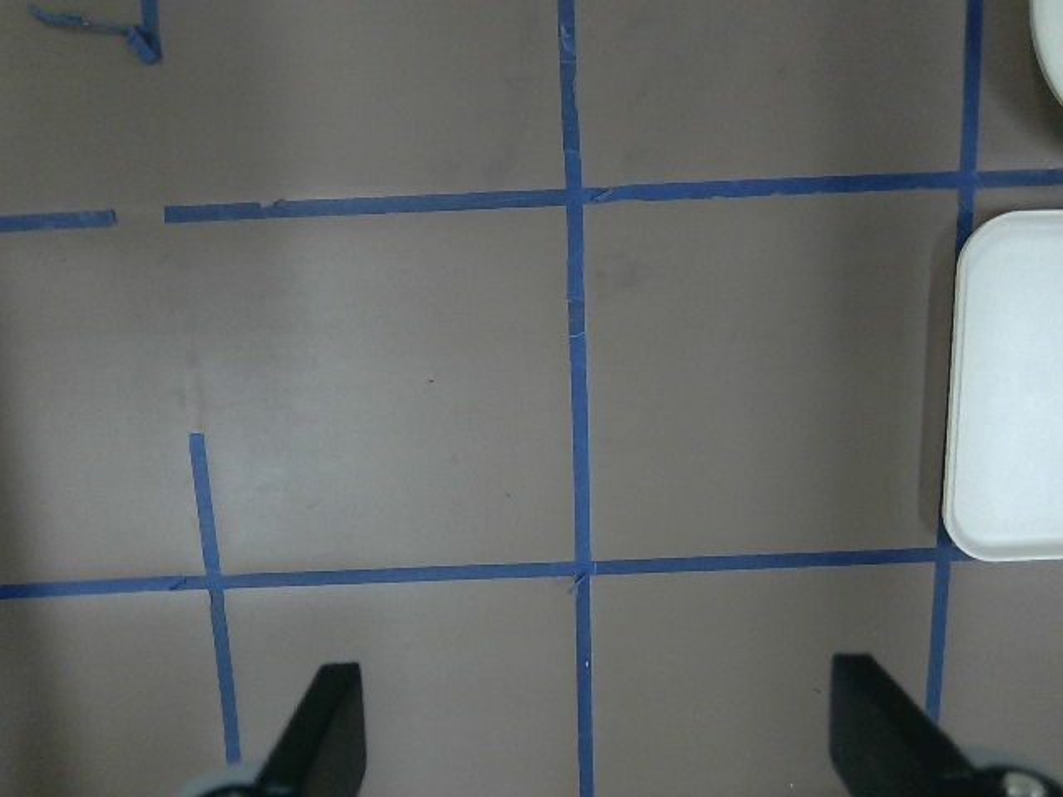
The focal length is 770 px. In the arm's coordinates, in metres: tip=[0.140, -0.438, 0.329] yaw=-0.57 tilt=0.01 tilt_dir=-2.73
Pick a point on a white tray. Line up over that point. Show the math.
White tray: at (1005, 399)
Spot straight below the gripper: (557, 426)
Offset right in the picture ≈ 0.285 m
Offset up in the picture ≈ 0.010 m
Picture right, in the arm's axes = (cos(yaw), sin(yaw)) = (cos(-0.57), sin(-0.57)) = (0.842, -0.540)
Picture up, in the arm's axes = (-sin(yaw), cos(yaw)) = (0.540, 0.842)
Move = offset right × picture right + offset up × picture up = 0.285 × (0.842, -0.540) + 0.010 × (0.540, 0.842) = (0.245, -0.145) m
Target = tip + move = (0.140, -0.438) + (0.245, -0.145) = (0.385, -0.583) m
Distance to move = √(0.245² + (-0.145)²) = 0.285 m
Lined up before the move (within 0.02 m)? 0.285 ≥ 0.02, so no
